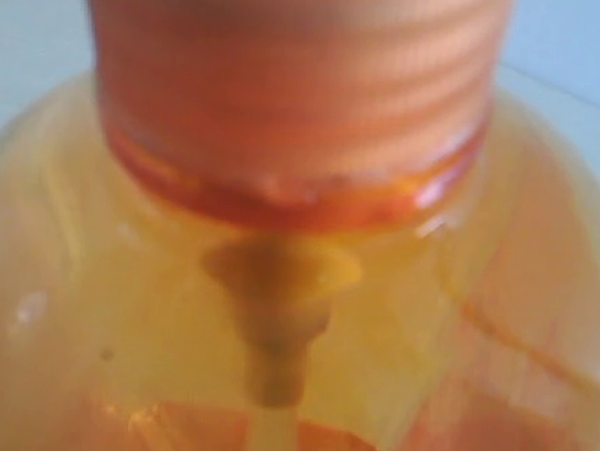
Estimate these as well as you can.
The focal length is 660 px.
I want to know how far the surface at (589,96) is from the camera.
21.3 inches from the camera.

Depth reading at the surface at (82,47)?
Somewhere near 14.7 inches.

distance camera the surface at (557,124)
I'd say 21.2 inches.

Tell me how far it is between the surface at (46,41) and the surface at (589,96).
16.1 inches or so.

Distance, the surface at (557,124) to the surface at (16,89)?
Straight line: 15.8 inches.

The surface at (552,7): less than 40 inches from camera?
Yes

Camera distance of the surface at (16,89)?
Roughly 13.3 inches from the viewpoint.

From this vantage point, how far off is the surface at (26,56)?
The surface at (26,56) sits about 13.9 inches away.

